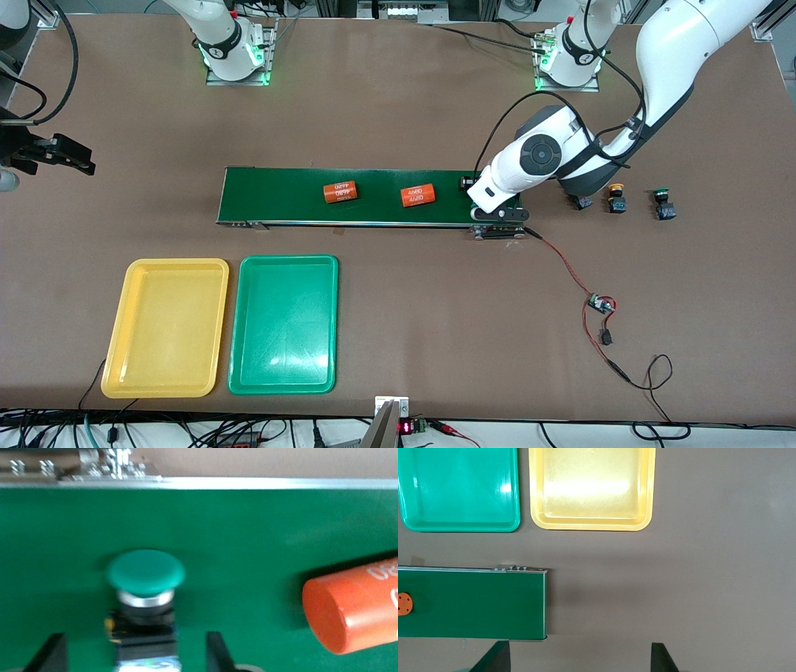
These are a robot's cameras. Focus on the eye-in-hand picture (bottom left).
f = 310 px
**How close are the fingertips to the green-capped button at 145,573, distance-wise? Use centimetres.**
It measures 3.8 centimetres.

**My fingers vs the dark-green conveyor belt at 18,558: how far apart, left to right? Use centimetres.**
Estimate: 6.6 centimetres to the left.

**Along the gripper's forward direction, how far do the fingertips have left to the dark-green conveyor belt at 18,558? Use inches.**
The dark-green conveyor belt at 18,558: 0.4 inches.

